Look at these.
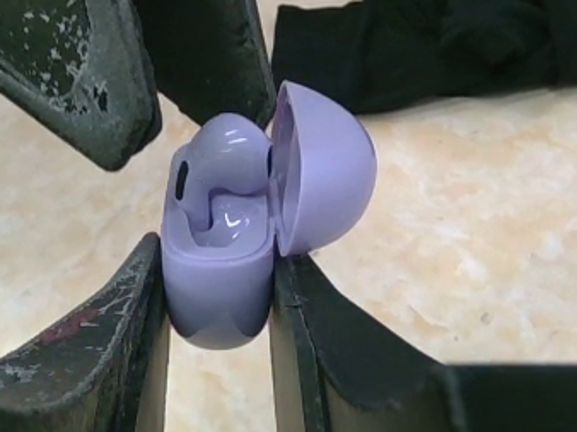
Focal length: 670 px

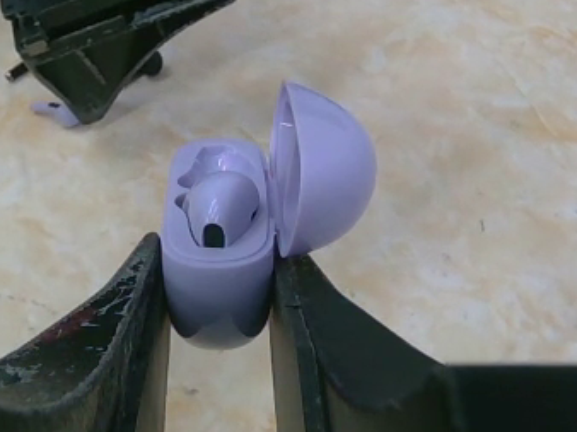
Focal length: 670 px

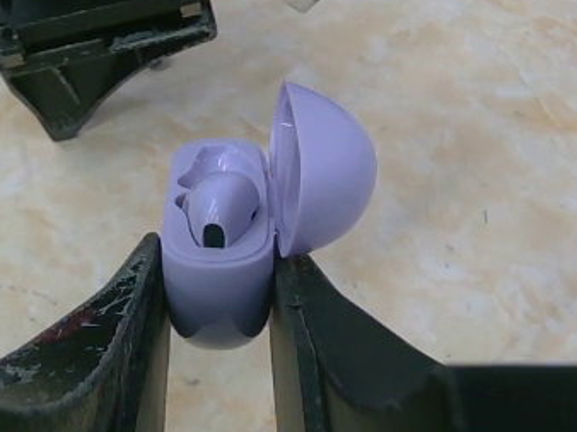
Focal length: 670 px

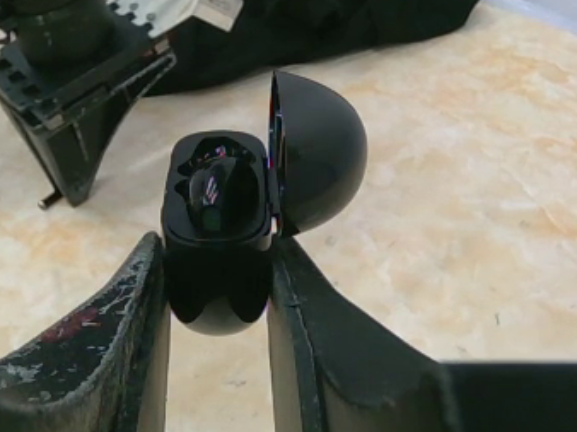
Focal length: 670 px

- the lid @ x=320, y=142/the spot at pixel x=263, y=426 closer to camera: lid @ x=320, y=142
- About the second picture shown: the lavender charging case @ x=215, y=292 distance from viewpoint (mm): 115
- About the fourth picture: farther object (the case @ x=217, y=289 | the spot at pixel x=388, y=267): spot at pixel x=388, y=267
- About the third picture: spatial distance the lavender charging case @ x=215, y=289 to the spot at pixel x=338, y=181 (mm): 28
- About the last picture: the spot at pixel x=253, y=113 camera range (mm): 526
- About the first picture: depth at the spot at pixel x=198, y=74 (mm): 134
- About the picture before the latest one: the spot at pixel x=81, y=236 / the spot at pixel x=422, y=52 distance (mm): 244
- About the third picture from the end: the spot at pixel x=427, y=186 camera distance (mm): 376
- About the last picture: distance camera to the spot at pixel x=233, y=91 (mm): 552
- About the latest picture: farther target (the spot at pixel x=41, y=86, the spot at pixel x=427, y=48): spot at pixel x=427, y=48
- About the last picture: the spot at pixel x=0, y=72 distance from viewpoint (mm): 387
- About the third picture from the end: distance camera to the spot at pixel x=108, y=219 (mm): 342
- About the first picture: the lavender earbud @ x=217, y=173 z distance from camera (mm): 123
